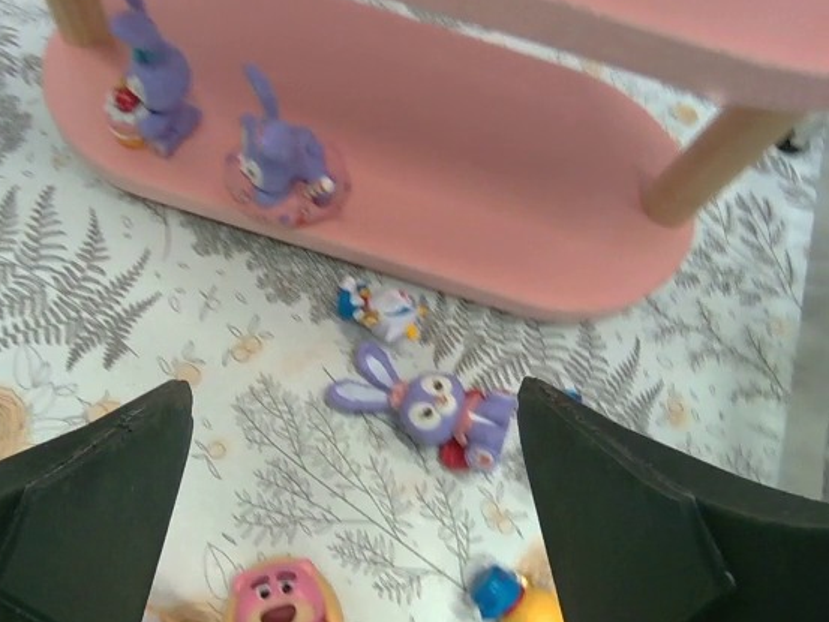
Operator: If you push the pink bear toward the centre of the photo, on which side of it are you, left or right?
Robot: left
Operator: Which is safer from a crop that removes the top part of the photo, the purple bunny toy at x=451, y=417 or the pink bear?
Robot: the pink bear
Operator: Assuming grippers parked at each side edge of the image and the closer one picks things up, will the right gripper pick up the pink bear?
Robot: no
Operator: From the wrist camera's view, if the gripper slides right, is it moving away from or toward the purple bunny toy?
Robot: toward
